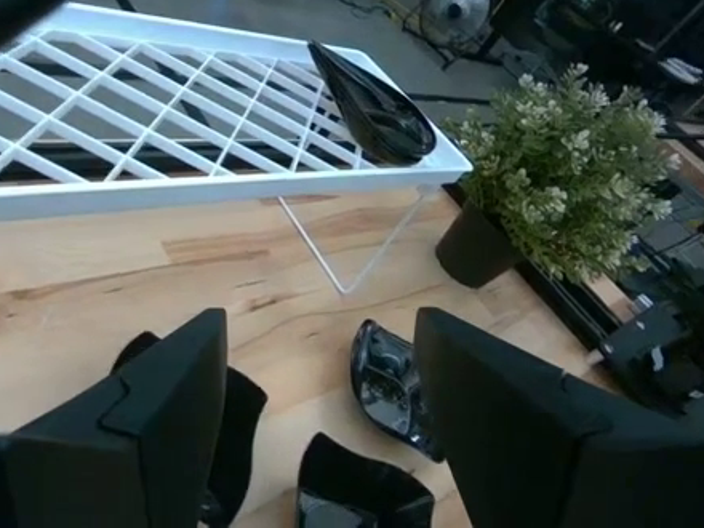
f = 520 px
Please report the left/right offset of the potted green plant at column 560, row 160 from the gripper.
8.9 inches to the right
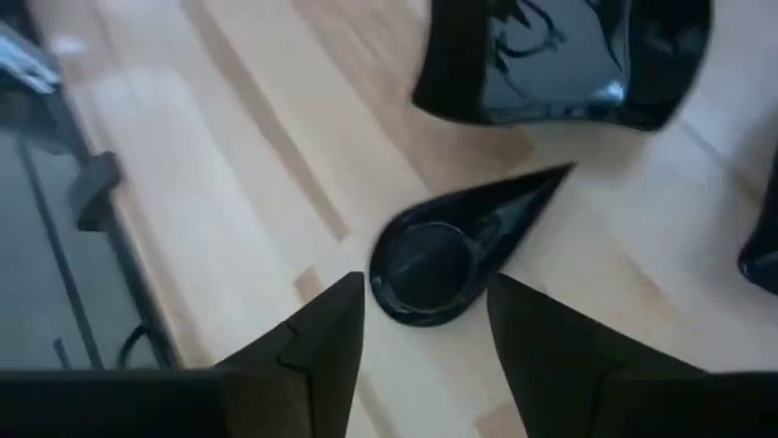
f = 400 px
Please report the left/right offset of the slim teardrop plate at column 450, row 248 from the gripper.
0.6 inches to the right
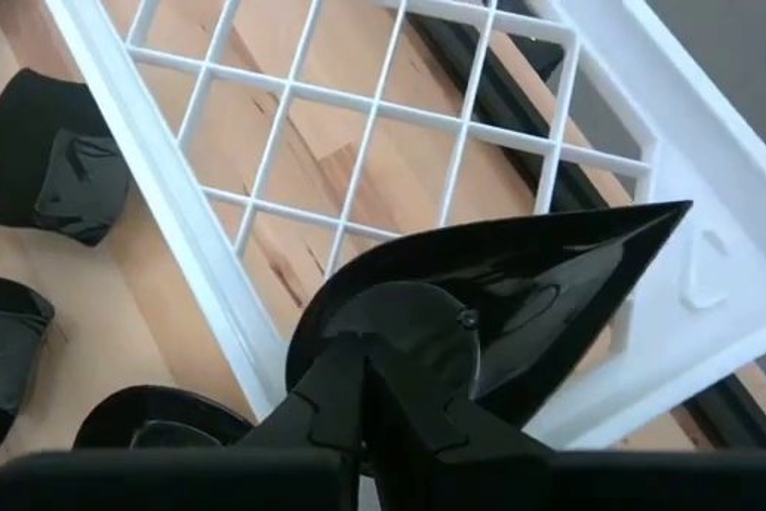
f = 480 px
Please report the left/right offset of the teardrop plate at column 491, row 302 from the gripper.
1.1 inches to the right
